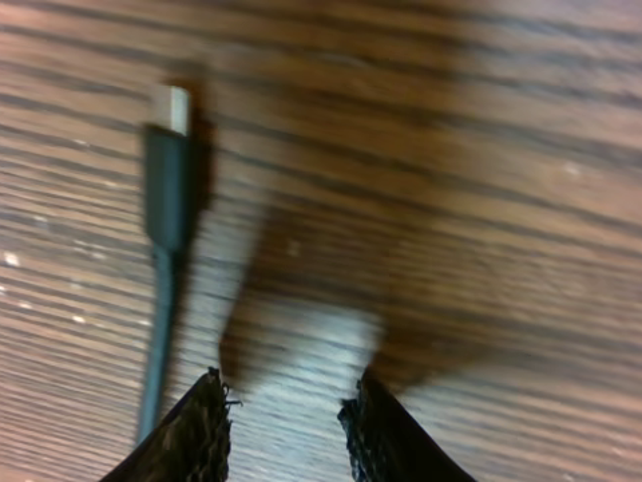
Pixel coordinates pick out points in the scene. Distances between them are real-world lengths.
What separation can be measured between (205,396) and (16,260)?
5.4cm

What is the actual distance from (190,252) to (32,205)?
34mm

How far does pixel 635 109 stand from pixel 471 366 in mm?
53

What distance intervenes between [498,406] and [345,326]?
0.037 metres

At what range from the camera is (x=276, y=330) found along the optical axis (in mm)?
92

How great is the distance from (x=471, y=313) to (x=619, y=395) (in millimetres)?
35

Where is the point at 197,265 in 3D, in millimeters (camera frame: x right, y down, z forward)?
(-25, 5, 87)

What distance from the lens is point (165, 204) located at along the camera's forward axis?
0.077m

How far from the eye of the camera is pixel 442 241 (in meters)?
0.078

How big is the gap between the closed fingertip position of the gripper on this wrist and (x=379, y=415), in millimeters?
24

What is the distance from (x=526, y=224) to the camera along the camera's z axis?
75mm

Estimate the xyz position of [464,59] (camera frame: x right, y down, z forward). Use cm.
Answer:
(2.1, -2.7, 6.5)

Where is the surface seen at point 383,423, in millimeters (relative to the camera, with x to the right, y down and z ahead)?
(10, 30, 73)

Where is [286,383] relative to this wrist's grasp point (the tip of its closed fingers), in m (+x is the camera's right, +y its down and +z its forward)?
(-0.003, -0.002, 0.003)

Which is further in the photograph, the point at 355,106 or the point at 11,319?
the point at 11,319

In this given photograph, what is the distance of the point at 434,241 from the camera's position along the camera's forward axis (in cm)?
7.8

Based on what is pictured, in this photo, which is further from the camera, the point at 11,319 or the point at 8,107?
the point at 11,319

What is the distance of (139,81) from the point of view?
0.072 metres

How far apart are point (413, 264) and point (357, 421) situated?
0.128 feet

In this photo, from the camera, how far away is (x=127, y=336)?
0.322 feet

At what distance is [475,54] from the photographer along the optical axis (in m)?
0.065

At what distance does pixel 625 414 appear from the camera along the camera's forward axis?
90 mm

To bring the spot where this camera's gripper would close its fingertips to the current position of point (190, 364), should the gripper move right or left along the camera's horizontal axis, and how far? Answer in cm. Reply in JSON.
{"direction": "left", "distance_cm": 2.5}

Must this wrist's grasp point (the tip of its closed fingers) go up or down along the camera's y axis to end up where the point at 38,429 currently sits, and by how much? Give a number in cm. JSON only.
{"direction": "down", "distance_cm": 1.9}
